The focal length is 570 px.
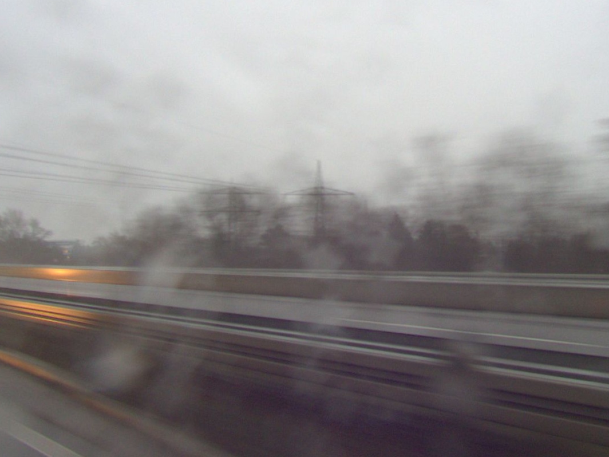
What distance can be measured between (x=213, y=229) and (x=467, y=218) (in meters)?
18.4

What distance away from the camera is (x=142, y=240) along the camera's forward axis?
140 feet

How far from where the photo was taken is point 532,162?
20874 millimetres

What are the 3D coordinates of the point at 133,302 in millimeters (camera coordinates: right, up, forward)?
(-2178, -924, 7571)

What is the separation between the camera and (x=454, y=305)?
376 centimetres

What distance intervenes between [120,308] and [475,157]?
17298mm

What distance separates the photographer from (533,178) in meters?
21.1

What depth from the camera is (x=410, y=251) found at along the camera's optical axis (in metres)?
4.27

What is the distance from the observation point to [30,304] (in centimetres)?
903

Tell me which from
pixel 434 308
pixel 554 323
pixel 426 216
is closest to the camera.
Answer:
pixel 554 323

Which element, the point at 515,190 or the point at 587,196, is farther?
the point at 515,190

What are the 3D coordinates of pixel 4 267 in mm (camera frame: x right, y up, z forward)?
(-5273, -677, 10687)

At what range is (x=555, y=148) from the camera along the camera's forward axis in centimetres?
1976

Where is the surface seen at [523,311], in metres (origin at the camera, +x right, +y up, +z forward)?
(1.35, -0.50, 3.40)

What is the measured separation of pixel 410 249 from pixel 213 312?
36.8 feet

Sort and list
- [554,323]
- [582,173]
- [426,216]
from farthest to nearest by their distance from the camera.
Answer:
[426,216] → [582,173] → [554,323]

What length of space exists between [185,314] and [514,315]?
12249mm

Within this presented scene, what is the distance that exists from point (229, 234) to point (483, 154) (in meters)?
17.9

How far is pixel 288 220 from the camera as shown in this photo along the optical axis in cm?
3717

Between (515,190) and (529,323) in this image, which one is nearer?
(529,323)

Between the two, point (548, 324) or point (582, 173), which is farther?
point (582, 173)

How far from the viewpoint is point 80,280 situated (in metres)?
8.28

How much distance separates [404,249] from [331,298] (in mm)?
778
